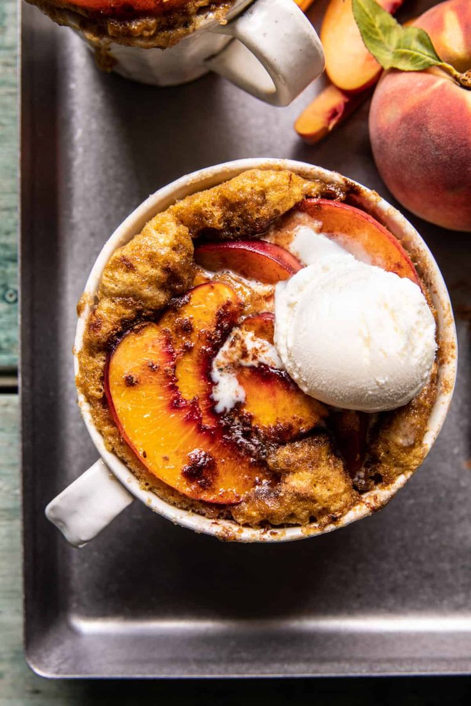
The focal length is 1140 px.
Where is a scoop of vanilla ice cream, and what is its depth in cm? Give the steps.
Pixel: (354, 333)
Endpoints: (288, 279), (422, 387)
Apparent size = √((422 − 288)² + (387 − 279)²) = 172 px
True size ≈ 4.6 cm
Depth = focal length × true size / apparent size = 1140 × 4.6 / 172 = 30.5 cm
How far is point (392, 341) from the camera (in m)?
0.300
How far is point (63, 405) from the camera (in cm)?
37.3
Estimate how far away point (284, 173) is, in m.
0.319
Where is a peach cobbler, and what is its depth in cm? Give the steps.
Pixel: (263, 353)
Endpoints: (86, 341), (436, 361)
Apparent size = √((436 − 86)² + (361 − 341)²) = 351 px
True size ≈ 9.6 cm
Depth = focal length × true size / apparent size = 1140 × 9.6 / 351 = 31.2 cm
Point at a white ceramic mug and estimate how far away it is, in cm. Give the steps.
Pixel: (125, 486)
Endpoints: (71, 542), (393, 209)
Apparent size = √((393 − 71)² + (542 − 209)²) = 463 px
True size ≈ 13.0 cm
Depth = focal length × true size / apparent size = 1140 × 13.0 / 463 = 32.0 cm
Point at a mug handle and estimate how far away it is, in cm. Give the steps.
Pixel: (88, 504)
Endpoints: (61, 530), (117, 479)
Apparent size = √((117 − 61)² + (530 − 479)²) = 76 px
True size ≈ 2.1 cm
Depth = focal length × true size / apparent size = 1140 × 2.1 / 76 = 31.5 cm
